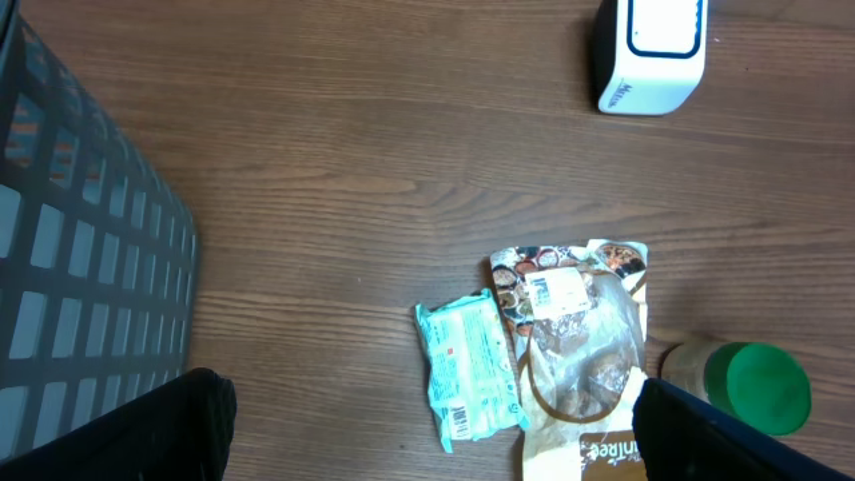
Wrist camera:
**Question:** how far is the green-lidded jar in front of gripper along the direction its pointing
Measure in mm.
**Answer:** 173 millimetres or so.

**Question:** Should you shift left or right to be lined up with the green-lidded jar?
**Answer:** That's right.

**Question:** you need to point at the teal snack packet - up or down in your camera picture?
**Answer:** Down, in the camera frame.

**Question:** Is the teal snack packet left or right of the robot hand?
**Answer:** That's right.

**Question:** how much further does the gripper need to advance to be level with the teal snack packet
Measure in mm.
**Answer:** Looks like 196 millimetres.

